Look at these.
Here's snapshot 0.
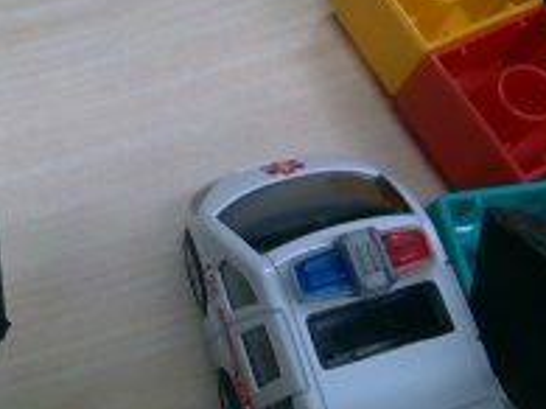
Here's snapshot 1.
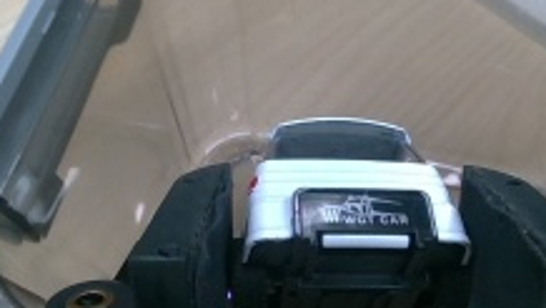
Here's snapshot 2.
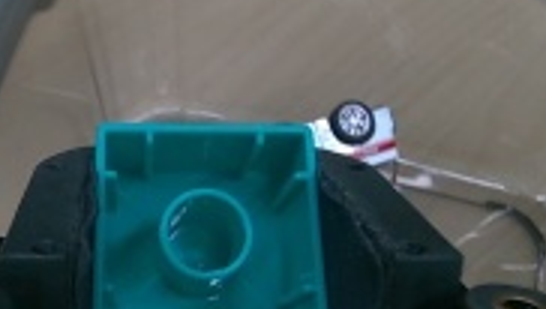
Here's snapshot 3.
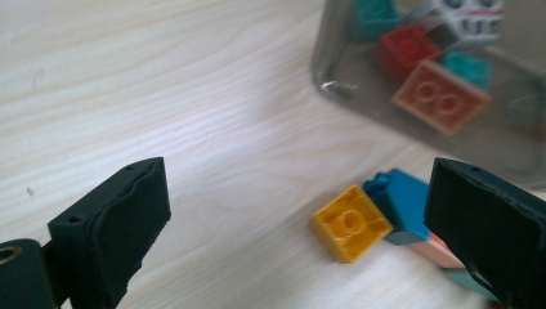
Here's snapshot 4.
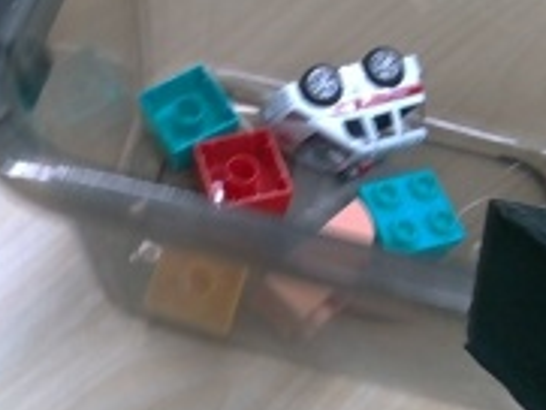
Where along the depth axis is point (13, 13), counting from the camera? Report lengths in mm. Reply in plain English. Somewhere near 152 millimetres.
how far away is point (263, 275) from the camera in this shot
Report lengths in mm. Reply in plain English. I'd say 139 millimetres.
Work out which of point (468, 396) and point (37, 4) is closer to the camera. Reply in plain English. Point (37, 4) is the nearer one.
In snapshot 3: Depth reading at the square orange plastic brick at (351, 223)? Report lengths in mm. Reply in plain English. It's about 158 millimetres away.
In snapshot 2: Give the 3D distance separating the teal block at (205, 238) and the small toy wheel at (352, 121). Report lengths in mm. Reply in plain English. They're about 162 millimetres apart.
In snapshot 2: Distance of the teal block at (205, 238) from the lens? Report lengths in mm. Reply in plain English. 98 millimetres.
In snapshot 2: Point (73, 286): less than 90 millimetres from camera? yes
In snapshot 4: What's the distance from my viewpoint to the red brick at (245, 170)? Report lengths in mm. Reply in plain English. Its depth is about 270 millimetres.
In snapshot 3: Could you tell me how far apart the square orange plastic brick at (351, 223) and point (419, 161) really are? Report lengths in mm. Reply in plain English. Somewhere around 81 millimetres.
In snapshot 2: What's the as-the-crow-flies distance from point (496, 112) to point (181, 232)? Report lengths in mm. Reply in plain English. They're about 245 millimetres apart.
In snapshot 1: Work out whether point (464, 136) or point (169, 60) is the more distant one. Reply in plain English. Point (464, 136) lies farther out.
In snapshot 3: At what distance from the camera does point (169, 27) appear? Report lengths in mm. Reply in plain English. I'd say 221 millimetres.
